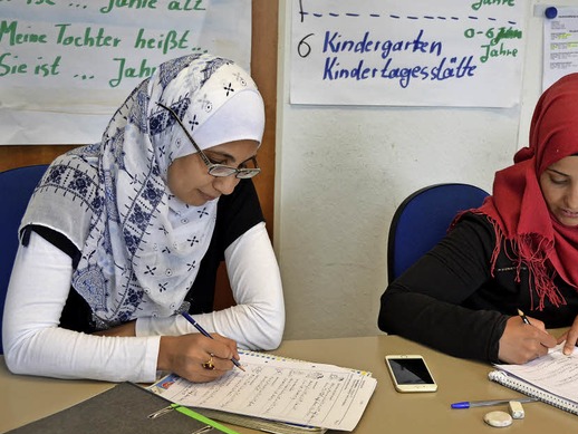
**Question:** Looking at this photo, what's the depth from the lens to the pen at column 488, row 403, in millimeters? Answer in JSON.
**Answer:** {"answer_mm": 1453}

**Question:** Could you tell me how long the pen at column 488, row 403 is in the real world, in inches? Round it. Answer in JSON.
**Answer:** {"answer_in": 5}

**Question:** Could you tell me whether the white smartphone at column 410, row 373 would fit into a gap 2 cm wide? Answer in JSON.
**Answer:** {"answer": false}

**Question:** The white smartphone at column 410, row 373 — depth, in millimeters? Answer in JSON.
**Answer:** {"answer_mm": 1537}

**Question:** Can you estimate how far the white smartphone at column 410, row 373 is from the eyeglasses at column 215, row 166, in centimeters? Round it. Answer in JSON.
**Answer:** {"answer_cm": 43}

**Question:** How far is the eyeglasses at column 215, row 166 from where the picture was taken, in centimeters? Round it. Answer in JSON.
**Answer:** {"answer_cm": 159}

